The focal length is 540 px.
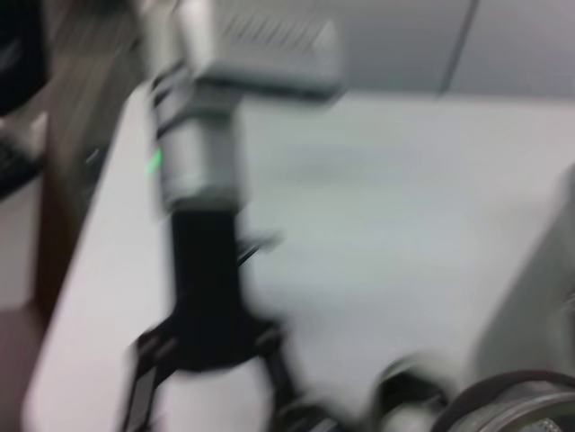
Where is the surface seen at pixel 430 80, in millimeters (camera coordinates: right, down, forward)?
(200, -201, 794)

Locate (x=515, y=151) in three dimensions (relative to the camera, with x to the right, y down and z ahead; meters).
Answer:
(0.261, -0.080, 0.646)

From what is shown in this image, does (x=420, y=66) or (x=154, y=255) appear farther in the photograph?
(x=420, y=66)

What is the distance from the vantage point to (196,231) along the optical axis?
0.297 m

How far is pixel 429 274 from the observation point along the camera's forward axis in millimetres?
527

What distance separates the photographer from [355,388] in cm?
45.0

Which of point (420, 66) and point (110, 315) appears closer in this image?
point (110, 315)

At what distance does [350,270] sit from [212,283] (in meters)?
0.246

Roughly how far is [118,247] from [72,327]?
88mm

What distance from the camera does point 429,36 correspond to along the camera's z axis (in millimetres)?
743

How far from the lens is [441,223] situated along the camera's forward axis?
0.568 m

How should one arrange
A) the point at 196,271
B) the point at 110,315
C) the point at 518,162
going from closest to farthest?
the point at 196,271 → the point at 110,315 → the point at 518,162

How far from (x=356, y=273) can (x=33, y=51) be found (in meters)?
0.586

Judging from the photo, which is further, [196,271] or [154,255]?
[154,255]

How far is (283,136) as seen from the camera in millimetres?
638

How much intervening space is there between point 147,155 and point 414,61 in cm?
40.0

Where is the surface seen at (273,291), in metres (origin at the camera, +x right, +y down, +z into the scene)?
(-0.018, 0.066, 0.503)

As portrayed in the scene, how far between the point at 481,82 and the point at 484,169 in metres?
0.226

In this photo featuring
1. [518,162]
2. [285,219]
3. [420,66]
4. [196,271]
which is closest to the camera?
[196,271]

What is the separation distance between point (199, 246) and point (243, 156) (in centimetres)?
32.6

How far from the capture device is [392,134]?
0.651m

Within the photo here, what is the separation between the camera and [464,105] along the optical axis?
2.274ft

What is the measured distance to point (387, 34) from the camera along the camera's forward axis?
739 millimetres
